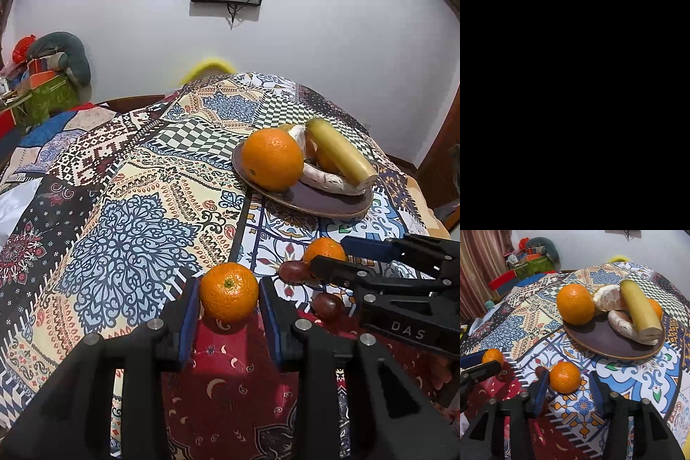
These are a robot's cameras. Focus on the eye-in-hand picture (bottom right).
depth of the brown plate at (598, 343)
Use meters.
0.15 meters
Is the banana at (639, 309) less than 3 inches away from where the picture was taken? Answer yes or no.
no
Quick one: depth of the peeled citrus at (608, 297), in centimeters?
17 centimeters
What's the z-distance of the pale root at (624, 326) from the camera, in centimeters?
15 centimeters
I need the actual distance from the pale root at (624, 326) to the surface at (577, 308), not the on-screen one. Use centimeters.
7 centimeters
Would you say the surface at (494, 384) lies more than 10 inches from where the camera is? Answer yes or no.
no
